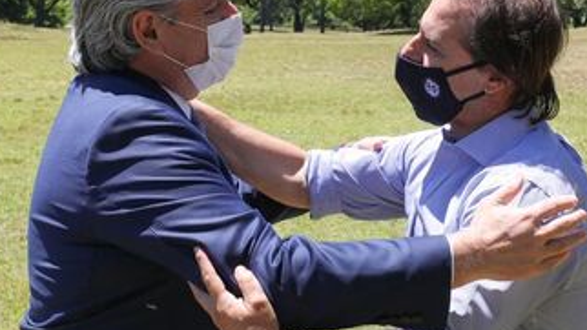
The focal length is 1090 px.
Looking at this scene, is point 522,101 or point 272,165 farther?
point 272,165

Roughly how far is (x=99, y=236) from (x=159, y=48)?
0.46m

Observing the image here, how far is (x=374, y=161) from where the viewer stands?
2.95 metres

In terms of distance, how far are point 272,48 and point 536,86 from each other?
44.7m

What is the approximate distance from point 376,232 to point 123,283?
8056mm

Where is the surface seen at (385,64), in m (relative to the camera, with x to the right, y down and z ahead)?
(2.95, -3.21, 34.76)

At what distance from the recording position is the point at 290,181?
3042 millimetres

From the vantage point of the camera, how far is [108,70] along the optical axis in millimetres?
2355

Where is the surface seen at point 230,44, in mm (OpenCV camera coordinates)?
(-145, -279, 2526)

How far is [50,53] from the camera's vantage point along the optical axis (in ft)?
139

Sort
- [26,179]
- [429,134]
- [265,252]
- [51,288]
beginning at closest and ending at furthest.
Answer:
[265,252] < [51,288] < [429,134] < [26,179]

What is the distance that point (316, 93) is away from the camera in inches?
983

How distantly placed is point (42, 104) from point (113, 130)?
2098 cm

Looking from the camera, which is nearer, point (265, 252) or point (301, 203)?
point (265, 252)

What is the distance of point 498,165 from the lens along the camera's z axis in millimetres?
2312

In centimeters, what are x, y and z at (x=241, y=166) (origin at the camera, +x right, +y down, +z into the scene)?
(-14, 0, 306)

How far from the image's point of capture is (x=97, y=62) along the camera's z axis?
2.37m

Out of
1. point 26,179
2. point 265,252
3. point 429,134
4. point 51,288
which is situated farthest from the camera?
point 26,179

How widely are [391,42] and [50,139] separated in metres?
48.0

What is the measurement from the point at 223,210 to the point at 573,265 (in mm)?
767

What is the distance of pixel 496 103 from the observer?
2459 millimetres

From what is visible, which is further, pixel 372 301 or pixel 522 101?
pixel 522 101

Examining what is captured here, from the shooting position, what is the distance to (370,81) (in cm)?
2869
